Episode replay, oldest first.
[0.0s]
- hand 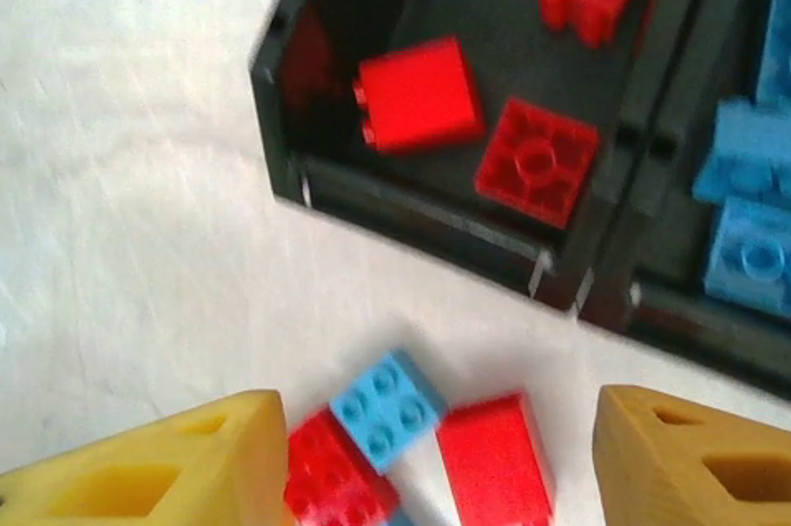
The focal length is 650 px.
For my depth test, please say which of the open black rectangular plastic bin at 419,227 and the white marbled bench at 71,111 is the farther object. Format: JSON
{"answer": "white marbled bench"}
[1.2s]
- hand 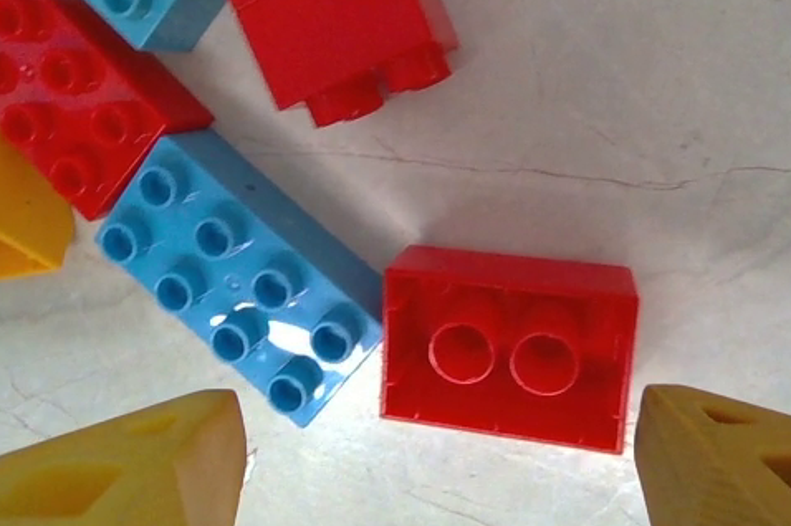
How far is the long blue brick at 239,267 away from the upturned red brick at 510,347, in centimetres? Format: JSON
{"answer_cm": 5.9}
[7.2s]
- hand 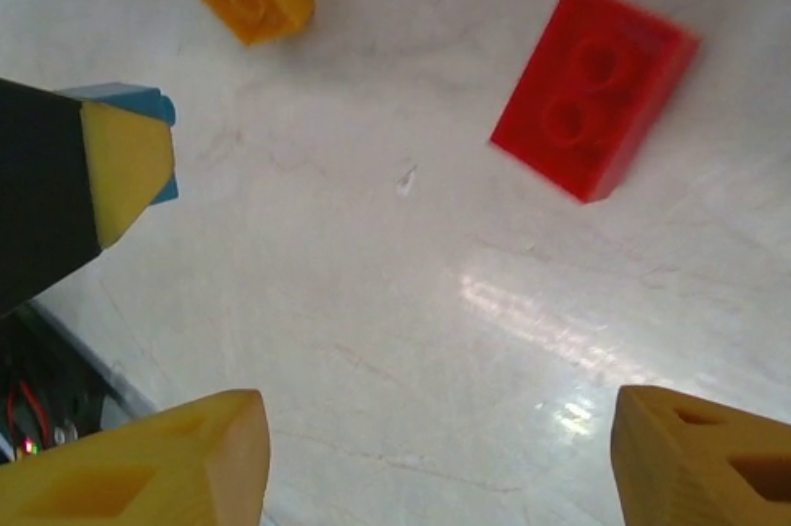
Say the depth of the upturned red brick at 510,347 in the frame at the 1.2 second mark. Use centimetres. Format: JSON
{"answer_cm": 12.6}
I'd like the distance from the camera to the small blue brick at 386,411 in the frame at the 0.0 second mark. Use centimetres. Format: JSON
{"answer_cm": 24.4}
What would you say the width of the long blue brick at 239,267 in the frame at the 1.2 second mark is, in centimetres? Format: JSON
{"answer_cm": 3.5}
